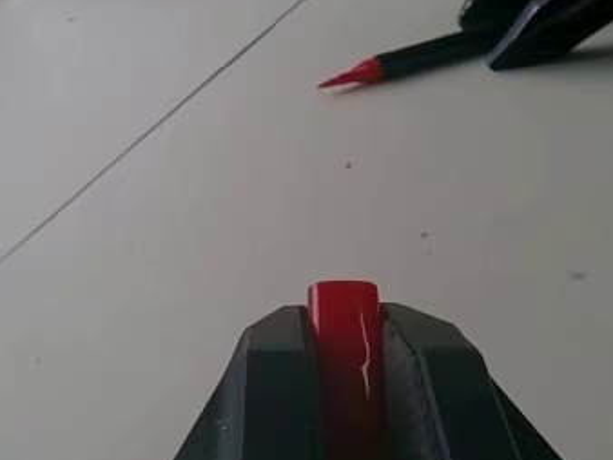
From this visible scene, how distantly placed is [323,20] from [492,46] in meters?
0.096

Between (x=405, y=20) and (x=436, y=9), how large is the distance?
0.016m

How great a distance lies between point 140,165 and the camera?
30.5 centimetres

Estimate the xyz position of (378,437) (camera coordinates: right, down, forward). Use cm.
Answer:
(0.8, 2.4, 8.2)

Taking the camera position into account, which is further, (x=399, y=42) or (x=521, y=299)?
(x=399, y=42)

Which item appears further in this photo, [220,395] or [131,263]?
[131,263]

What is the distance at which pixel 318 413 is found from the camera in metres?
0.069

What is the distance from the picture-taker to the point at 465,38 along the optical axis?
12.13 inches

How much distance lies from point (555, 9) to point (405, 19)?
89 millimetres

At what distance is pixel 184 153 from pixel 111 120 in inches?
2.12

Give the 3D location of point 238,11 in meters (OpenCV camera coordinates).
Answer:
(-0.037, -0.119, 0.396)

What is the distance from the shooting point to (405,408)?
7.6 cm

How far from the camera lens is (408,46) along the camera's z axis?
312 mm

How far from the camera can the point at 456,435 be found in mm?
66

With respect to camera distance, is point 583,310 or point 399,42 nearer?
point 583,310

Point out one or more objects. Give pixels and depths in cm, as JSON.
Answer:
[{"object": "cap", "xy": [345, 363], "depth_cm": 8.7}]

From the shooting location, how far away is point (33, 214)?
29.3 cm

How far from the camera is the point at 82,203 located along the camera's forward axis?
29.3 cm
